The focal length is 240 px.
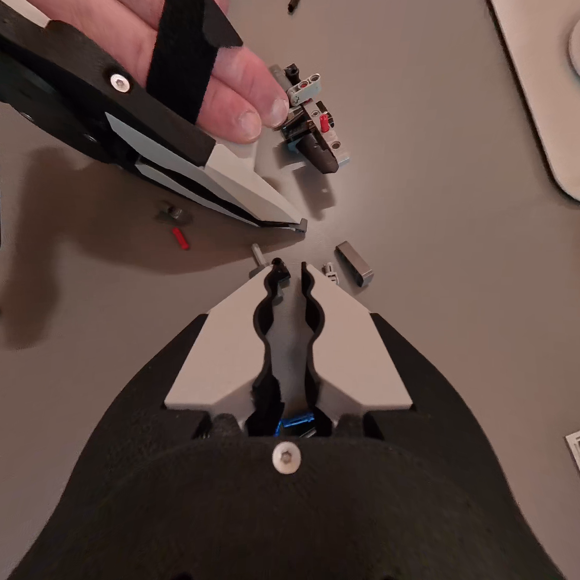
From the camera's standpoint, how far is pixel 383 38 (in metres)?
0.194

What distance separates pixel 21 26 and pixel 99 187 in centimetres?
10.2

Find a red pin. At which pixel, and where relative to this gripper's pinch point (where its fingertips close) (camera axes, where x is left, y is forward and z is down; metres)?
(181,238), offset (0.072, 0.008, -0.019)

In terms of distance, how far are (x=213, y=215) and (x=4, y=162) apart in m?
0.147

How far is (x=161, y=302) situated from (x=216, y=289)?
0.036 m

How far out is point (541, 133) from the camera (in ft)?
0.600

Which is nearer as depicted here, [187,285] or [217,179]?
[217,179]

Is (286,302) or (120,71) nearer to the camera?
(120,71)

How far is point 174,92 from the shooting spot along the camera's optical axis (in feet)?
0.340

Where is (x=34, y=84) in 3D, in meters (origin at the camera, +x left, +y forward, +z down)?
(0.094, 0.090, -0.076)

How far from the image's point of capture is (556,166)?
0.590 feet

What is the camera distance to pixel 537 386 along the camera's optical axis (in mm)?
161

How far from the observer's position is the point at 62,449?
144 mm

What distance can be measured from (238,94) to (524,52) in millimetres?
242

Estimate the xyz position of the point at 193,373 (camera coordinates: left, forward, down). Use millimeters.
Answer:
(28, 71, 24)

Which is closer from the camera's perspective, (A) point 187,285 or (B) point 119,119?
(B) point 119,119

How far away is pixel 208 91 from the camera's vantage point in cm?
10.9

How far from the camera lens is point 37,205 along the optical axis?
16.4cm

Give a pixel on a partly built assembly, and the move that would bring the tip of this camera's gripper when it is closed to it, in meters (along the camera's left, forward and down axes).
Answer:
(314, 141), offset (-0.015, 0.003, -0.080)
